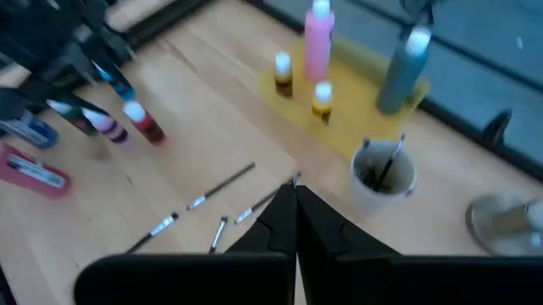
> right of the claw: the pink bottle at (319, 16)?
yes
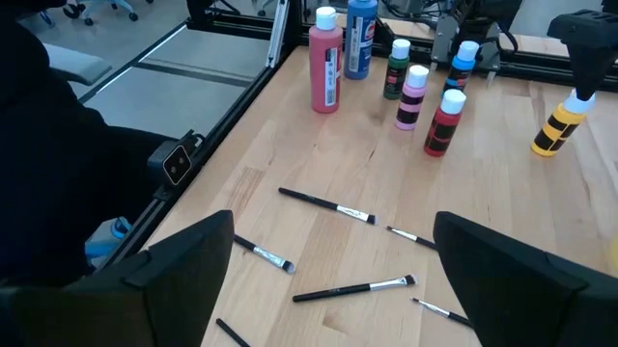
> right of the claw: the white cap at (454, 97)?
yes
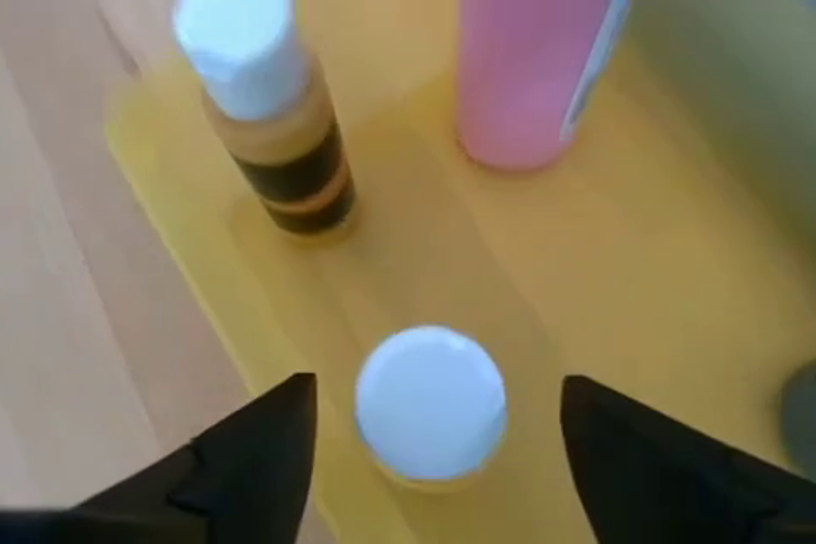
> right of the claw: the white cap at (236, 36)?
no
